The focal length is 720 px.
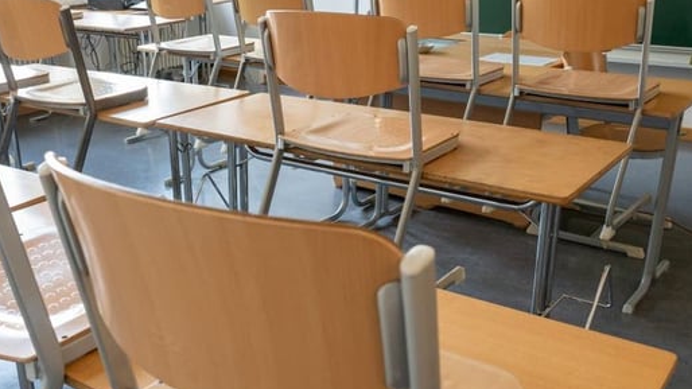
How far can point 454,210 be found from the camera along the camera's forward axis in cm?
343

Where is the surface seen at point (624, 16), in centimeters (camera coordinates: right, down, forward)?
(88, -57, 238)

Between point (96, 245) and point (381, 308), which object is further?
point (96, 245)

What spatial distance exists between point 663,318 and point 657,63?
7.59 ft

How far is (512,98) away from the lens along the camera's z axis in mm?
2555

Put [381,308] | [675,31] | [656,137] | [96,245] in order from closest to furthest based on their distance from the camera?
[381,308]
[96,245]
[656,137]
[675,31]

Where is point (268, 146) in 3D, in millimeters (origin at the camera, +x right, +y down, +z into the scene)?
(-223, -138, 2037)

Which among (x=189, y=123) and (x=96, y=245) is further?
(x=189, y=123)

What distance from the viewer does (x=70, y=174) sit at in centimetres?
65

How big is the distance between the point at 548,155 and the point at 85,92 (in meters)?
1.46

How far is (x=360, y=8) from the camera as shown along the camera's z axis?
5877 mm

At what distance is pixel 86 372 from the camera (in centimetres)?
100

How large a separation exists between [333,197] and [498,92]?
1230 mm

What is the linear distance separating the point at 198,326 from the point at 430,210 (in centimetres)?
286

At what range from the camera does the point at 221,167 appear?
3.63m

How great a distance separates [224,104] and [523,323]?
5.20 feet

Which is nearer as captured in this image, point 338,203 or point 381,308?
point 381,308

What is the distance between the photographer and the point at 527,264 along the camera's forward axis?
2.92m

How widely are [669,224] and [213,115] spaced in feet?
7.07

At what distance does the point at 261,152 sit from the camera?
2.55 meters

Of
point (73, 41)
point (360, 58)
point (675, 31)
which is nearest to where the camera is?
point (360, 58)

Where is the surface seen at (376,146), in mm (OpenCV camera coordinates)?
(77, -128, 1906)

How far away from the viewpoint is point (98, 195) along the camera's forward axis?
62 centimetres
